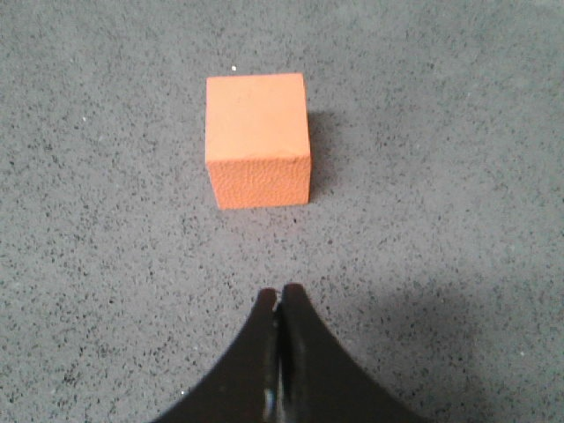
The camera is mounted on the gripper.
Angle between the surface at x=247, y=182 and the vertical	0 degrees
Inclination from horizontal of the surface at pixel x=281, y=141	0 degrees
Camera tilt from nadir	27 degrees
